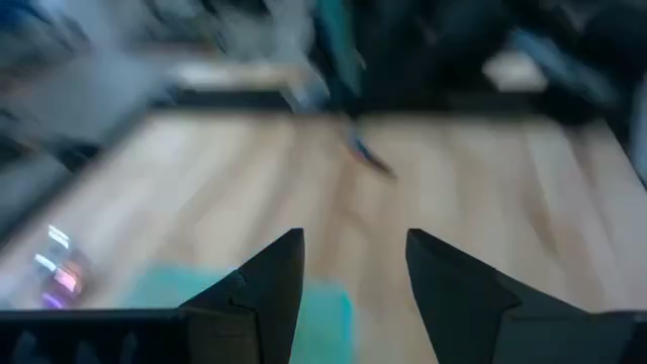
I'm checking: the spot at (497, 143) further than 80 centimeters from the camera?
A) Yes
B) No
B) No

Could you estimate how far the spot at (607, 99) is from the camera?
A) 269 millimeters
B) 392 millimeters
B) 392 millimeters

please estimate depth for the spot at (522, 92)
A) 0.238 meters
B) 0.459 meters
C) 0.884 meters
B) 0.459 meters

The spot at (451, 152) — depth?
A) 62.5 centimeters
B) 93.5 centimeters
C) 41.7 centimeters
C) 41.7 centimeters

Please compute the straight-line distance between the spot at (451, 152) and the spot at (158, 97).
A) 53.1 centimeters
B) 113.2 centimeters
A) 53.1 centimeters

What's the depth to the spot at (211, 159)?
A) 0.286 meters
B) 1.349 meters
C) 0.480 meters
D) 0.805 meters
C) 0.480 meters

